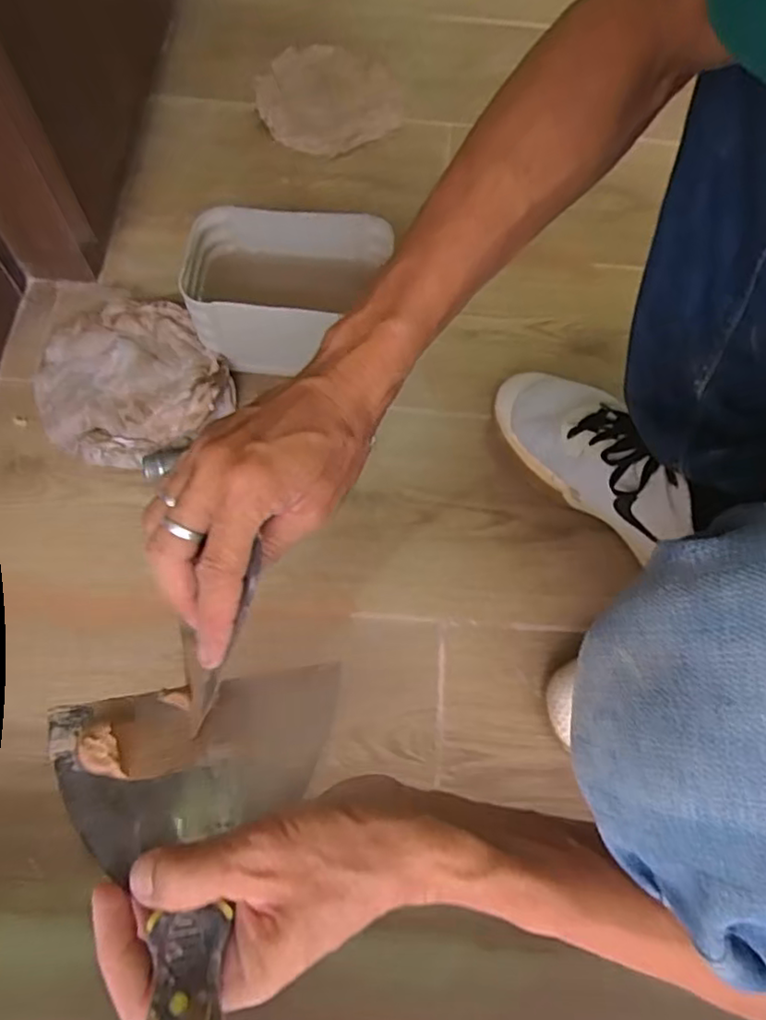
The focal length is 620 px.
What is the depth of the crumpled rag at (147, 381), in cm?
56.8
